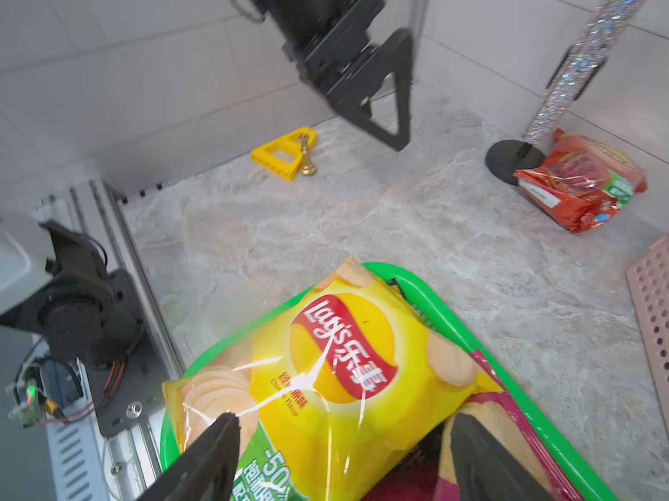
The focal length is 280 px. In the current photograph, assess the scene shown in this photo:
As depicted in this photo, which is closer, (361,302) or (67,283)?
(361,302)

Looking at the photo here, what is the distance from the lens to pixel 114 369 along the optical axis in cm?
33.1

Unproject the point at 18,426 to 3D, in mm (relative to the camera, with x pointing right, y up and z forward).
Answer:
(-343, -178, 308)

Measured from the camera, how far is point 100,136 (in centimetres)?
49.8

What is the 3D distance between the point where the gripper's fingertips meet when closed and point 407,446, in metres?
0.107

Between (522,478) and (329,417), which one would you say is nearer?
(522,478)

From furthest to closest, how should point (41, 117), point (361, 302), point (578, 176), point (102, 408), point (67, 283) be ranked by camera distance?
1. point (41, 117)
2. point (578, 176)
3. point (102, 408)
4. point (67, 283)
5. point (361, 302)

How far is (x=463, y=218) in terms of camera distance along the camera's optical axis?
0.473 meters

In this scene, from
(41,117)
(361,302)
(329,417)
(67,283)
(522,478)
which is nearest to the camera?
(522,478)

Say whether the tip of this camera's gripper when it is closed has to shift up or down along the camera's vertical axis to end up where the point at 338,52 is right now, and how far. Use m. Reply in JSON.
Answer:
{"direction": "up", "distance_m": 0.186}

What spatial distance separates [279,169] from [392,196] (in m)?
0.215

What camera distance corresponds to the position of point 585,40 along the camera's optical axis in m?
0.343

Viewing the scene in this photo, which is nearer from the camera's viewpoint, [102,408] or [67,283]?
[67,283]

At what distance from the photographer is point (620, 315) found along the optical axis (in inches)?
14.42

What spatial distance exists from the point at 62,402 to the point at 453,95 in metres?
0.846

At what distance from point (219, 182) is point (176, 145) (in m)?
0.126

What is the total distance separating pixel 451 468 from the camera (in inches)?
6.77

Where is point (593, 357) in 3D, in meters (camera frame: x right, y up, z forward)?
(0.330, -0.127, 0.336)

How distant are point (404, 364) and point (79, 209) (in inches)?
22.80

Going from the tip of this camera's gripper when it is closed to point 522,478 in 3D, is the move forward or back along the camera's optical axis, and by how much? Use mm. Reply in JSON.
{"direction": "back", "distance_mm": 31}

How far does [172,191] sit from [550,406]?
2.093ft

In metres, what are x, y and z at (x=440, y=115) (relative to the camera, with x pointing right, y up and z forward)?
(0.248, 0.291, 0.656)

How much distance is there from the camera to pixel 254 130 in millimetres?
632

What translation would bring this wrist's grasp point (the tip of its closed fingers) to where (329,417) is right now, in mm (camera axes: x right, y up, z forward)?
(-8, -45, 84)

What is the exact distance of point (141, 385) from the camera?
0.324m

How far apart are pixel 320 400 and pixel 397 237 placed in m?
0.313

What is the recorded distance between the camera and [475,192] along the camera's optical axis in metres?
0.508
